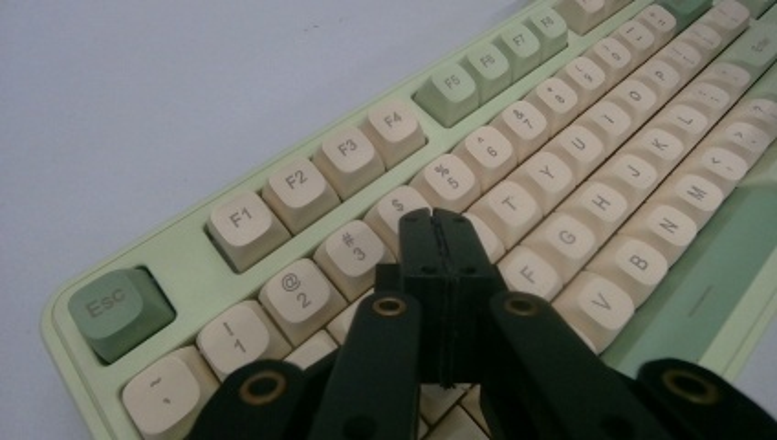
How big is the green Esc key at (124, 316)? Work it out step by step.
Real span: about 1.9 cm
Edges: (98, 279), (142, 342)
Span in pixels = sqrt((142 - 98)^2 + (342 - 279)^2) = 77 px
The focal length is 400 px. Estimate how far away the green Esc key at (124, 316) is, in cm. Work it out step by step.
Distance = focal length * real span / span in pixels = 400 * 1.9 / 77 = 9.9 cm
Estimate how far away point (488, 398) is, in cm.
7.3
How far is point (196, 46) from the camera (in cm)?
20.6
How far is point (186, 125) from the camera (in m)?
0.179
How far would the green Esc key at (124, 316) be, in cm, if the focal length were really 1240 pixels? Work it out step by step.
Distance = focal length * real span / span in pixels = 1240 * 1.9 / 77 = 30.6 cm
